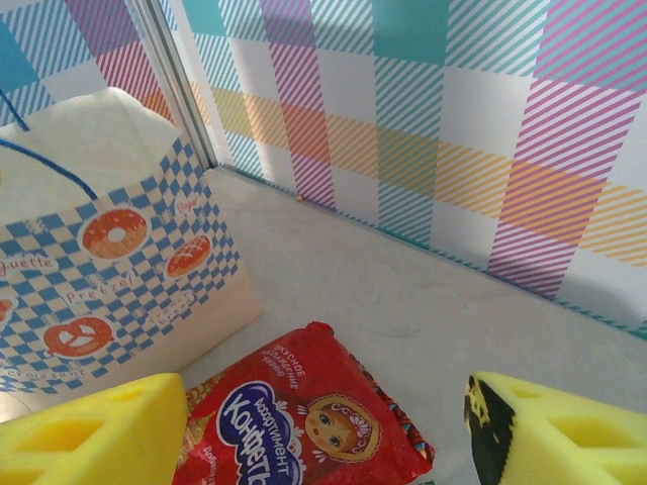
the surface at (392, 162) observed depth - 54 centimetres.
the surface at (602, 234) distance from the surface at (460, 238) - 17 centimetres.
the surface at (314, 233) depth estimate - 63 centimetres.
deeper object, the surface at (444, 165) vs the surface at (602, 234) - The surface at (444, 165).
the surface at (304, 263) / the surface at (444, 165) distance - 24 centimetres.
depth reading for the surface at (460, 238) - 54 centimetres.
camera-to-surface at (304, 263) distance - 59 centimetres.
